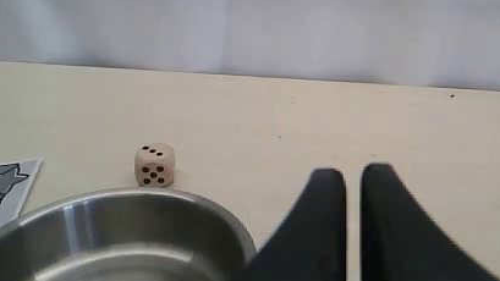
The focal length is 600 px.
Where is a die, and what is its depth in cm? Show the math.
Pixel: (155, 165)
Opposite edges: (135, 166), (174, 166)
Apparent size = 174 - 135 = 39 px
Actual size ≈ 3.1 cm
Distance from the camera = focal length × actual size / apparent size = 600 × 3.1 / 39 = 47.7 cm
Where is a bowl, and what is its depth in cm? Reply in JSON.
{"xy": [99, 197], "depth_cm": 42.7}
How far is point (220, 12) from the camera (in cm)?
68.7
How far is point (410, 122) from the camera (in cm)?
63.6
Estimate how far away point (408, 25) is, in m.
0.682
